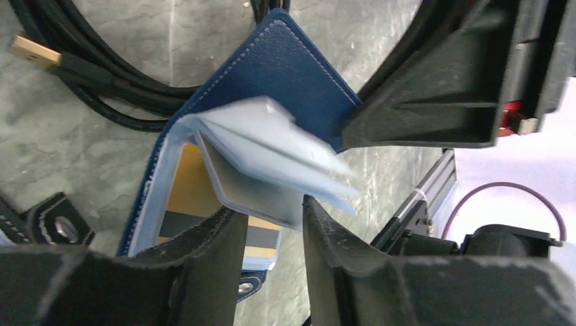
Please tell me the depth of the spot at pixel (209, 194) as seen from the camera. I'd say 16 cm.
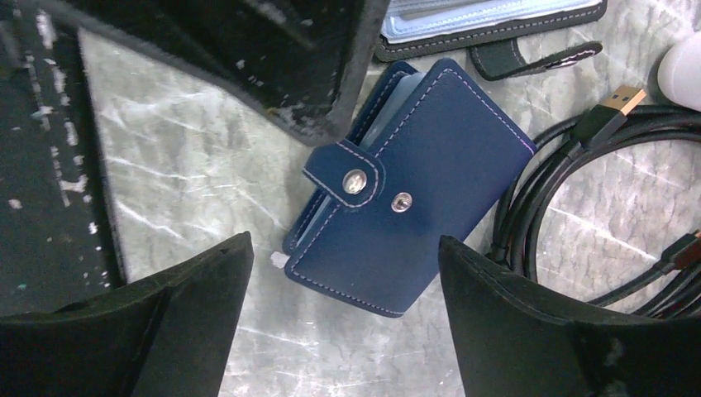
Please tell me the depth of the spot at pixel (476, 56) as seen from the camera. I'd say 15 cm.
